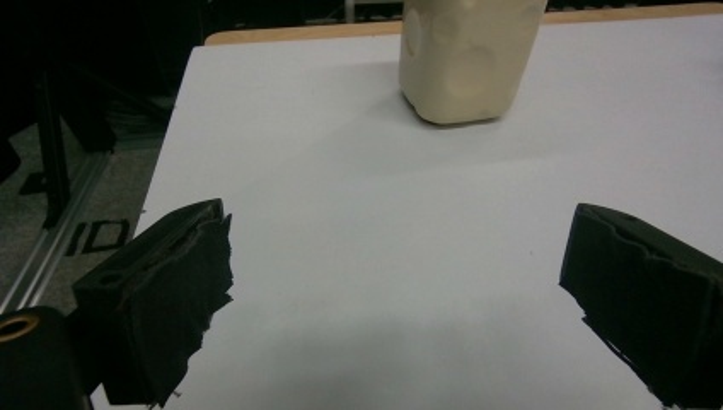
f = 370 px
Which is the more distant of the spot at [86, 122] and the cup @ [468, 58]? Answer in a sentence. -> From the camera's viewpoint, the farther of the spot at [86, 122] and the cup @ [468, 58] is the spot at [86, 122].
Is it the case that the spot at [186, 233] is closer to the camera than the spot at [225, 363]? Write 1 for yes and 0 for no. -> 1
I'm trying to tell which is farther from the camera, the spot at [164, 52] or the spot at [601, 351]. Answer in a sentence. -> Measured from the camera, the farther of the spot at [164, 52] and the spot at [601, 351] is the spot at [164, 52].
